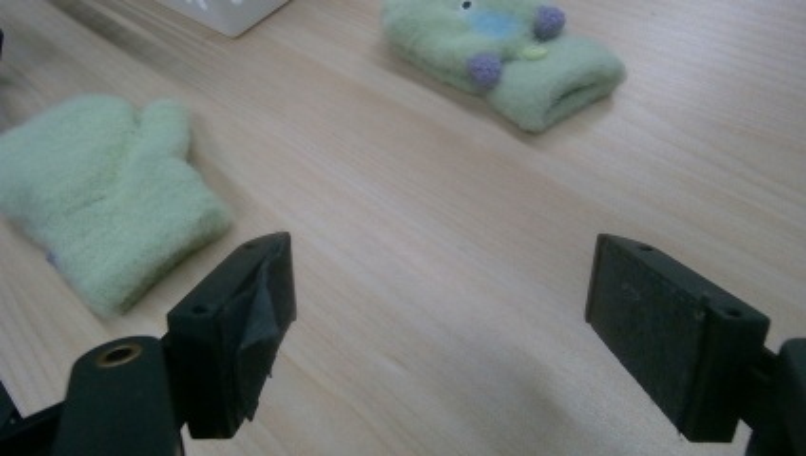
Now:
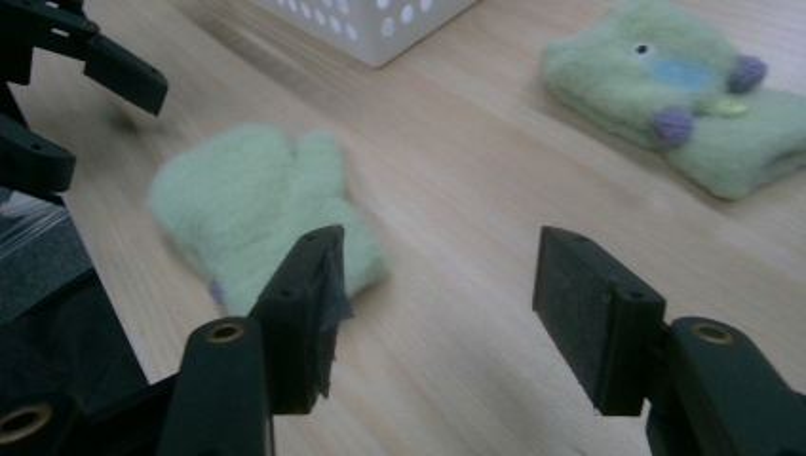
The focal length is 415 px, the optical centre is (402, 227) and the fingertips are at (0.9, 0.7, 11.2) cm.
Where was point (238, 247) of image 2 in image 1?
[68, 212]
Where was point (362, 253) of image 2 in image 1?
[194, 205]
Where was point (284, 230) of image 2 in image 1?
[119, 193]
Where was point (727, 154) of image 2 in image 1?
[526, 92]
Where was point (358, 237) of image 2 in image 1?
[191, 192]
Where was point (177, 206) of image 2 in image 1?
[5, 177]
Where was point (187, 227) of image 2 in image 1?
[16, 197]
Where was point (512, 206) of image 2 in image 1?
[350, 154]
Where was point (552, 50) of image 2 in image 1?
[386, 8]
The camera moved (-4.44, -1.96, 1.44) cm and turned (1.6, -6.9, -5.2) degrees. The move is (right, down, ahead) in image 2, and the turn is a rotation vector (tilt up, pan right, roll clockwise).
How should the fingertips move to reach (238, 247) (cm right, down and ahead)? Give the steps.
In image 1: (68, 212)
Lens distortion: small
With the camera's turn undone = (68, 212) rotated by (-1.6, 6.9, 5.2) degrees = (146, 199)
Parallax in x = 146 - 238 = -92 px
Pixels from centre = 146 - 402 = -256 px
Depth = (focal length × move right - pixels from centre × move ahead) / parallax = (415 × (-4.44) - (-256) × 1.44) / (-92) = (-1842.6 - (-368.64)) / (-92) = -1473.96 / (-92) = 16.0 cm
Right of the camera = (x - centre x) × depth / focal length = (238 - 402) × 16.0 / 415 = -6.3 cm
Down from the camera = (y - centre y) × depth / focal length = (247 - 227) × 16.0 / 415 = 0.8 cm
From the fingertips = (right, down, depth) - fingertips = (-6.3, 0.8, 16.0) - (0.9, 0.7, 11.2) = (-7.2, 0.1, 4.8) cm
Between the fingers? no
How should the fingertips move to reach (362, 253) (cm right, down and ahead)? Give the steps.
In image 1: (194, 205)
Lens distortion: small
With the camera's turn undone = (194, 205) rotated by (-1.6, 6.9, 5.2) degrees = (256, 202)
Parallax in x = 256 - 362 = -106 px
Pixels from centre = 256 - 402 = -146 px
Depth = (focal length × move right - pixels from centre × move ahead) / parallax = (415 × (-4.44) - (-146) × 1.44) / (-106) = (-1842.6 - (-210.24)) / (-106) = -1632.36 / (-106) = 15.4 cm
Right of the camera = (x - centre x) × depth / focal length = (362 - 402) × 15.4 / 415 = -1.5 cm
Down from the camera = (y - centre y) × depth / focal length = (253 - 227) × 15.4 / 415 = 1.0 cm
From the fingertips = (right, down, depth) - fingertips = (-1.5, 1.0, 15.4) - (0.9, 0.7, 11.2) = (-2.4, 0.3, 4.2) cm
Between the fingers? no
